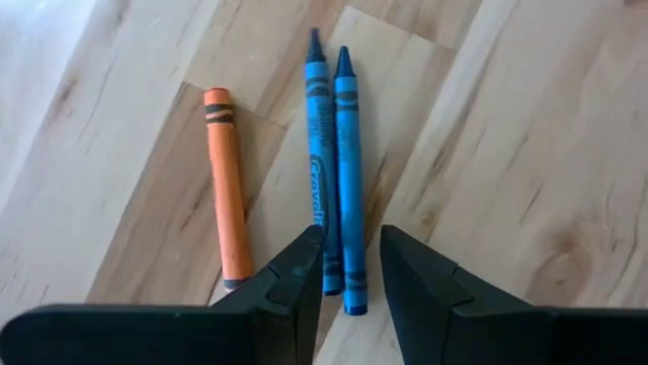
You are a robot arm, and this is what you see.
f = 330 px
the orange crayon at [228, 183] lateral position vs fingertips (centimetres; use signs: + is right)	-4.4
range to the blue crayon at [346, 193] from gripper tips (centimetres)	1.7
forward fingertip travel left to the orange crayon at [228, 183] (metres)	0.011
